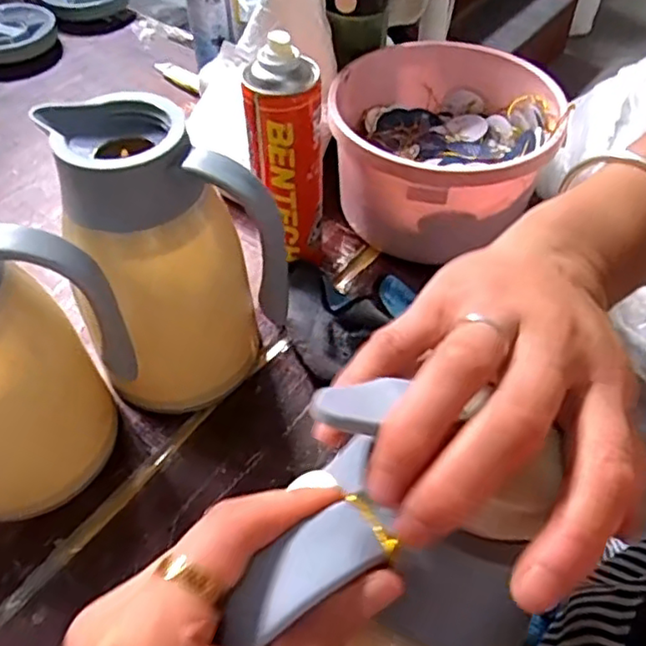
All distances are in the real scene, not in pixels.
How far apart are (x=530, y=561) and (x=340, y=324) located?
16.05 inches

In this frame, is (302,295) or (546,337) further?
(302,295)

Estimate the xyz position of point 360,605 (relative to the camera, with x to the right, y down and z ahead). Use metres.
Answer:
(0.012, 0.089, 0.198)

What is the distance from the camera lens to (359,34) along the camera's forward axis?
0.66 m

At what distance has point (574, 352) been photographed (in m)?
0.21

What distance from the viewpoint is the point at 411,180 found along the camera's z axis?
0.55m

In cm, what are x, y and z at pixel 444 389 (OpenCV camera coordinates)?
(3.6, 2.0, 18.8)

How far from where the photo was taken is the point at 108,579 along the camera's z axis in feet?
1.46

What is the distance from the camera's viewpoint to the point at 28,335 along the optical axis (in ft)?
1.36

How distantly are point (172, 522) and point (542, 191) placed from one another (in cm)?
54.5

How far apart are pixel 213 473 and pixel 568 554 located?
1.196ft

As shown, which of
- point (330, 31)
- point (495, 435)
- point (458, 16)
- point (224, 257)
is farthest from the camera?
point (458, 16)

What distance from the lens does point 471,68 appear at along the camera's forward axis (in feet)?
2.20

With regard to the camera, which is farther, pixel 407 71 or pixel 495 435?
pixel 407 71

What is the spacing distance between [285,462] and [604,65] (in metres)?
2.30

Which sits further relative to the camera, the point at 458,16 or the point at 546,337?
the point at 458,16

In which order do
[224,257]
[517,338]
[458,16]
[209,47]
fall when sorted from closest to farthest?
1. [517,338]
2. [224,257]
3. [209,47]
4. [458,16]

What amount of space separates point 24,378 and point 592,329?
14.19 inches

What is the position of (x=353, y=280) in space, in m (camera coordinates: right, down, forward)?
(0.031, -0.044, 0.639)

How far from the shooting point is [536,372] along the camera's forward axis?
198mm

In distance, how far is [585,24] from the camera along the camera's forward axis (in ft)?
7.62

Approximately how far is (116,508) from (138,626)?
1.110ft

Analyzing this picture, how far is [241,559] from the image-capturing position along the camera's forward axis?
0.19 m
